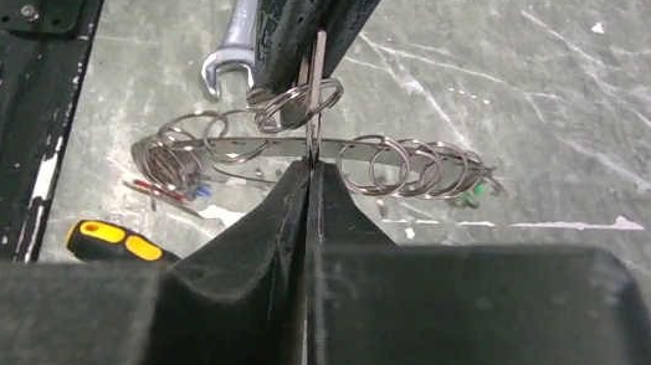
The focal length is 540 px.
Is a rightward sweep from the image centre the one that risks meeting the screwdriver located at <100, 241>?
(A) yes
(B) no
B
Which side of the wrench located at <231, 56>, right or left, should a spoon go if it must sit between the wrench located at <231, 56> and the screwdriver located at <100, 241> in the picture?
(A) left
(B) right
A
Treated as a south-up map, would the wrench located at <231, 56> lie to the south of the screwdriver located at <100, 241>?
(A) yes
(B) no
A
